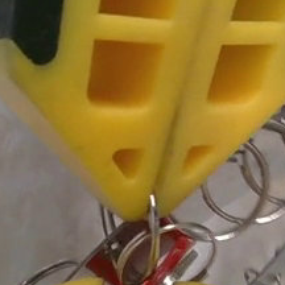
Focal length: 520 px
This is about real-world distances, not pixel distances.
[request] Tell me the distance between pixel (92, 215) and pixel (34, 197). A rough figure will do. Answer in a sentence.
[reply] The distance is about 4 centimetres.
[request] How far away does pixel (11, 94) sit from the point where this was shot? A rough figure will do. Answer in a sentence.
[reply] That's 7 centimetres.
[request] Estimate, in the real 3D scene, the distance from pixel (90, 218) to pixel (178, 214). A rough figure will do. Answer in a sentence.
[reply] The distance is about 5 centimetres.
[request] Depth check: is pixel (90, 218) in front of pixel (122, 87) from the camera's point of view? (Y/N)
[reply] N.
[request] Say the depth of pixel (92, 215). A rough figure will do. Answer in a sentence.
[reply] The depth is 30 centimetres.
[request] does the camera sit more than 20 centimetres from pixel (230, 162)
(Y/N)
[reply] Y.
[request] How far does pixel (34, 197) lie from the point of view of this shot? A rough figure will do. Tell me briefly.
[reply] Depth: 32 centimetres.
